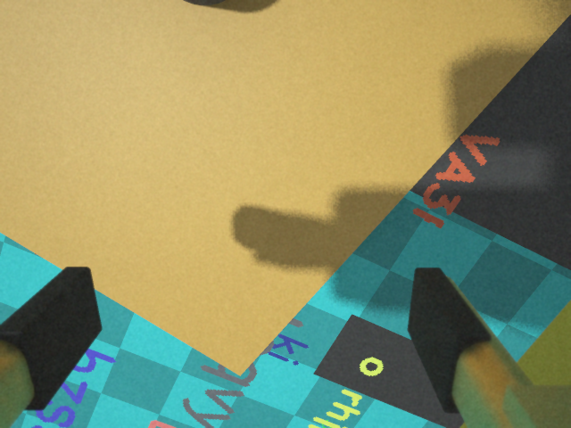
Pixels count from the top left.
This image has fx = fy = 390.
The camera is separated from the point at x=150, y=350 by eight inches.
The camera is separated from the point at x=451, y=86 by six inches.
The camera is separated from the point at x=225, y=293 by eight inches.
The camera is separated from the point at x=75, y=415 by nine inches.
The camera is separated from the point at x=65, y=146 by seven inches.
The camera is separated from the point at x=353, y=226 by seven inches.
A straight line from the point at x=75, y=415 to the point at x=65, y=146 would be six inches long.
